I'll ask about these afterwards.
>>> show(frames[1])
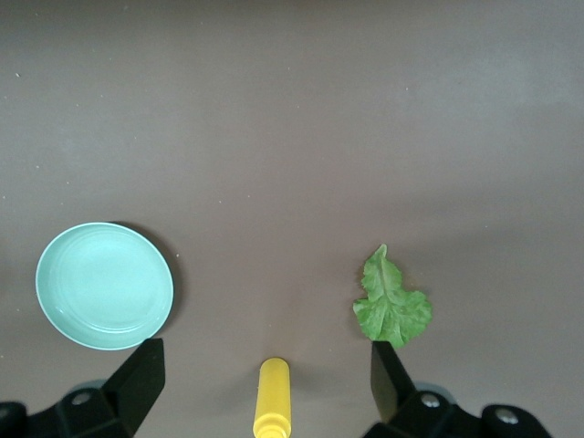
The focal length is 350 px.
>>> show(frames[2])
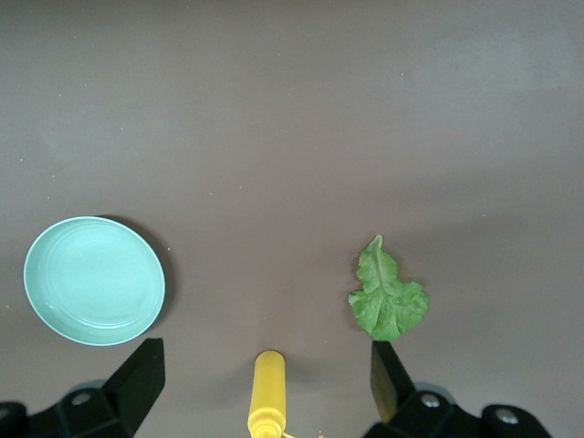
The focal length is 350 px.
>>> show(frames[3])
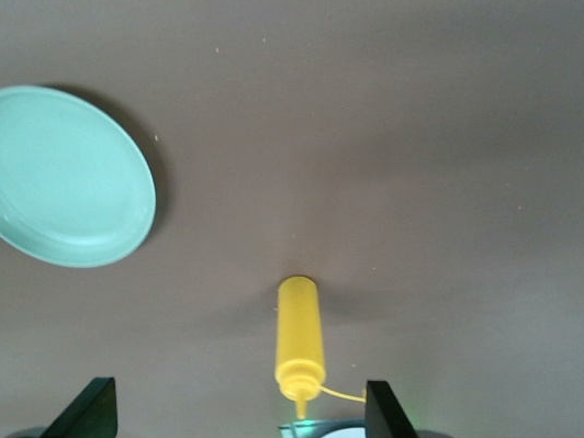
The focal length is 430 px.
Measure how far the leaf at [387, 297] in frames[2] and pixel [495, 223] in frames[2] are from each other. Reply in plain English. I'd say 20.1 centimetres.
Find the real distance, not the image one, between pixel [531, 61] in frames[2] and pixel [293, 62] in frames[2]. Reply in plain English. roughly 33.7 centimetres
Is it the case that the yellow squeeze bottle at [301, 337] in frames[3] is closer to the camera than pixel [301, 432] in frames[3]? yes
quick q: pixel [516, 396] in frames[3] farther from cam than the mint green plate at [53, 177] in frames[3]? yes
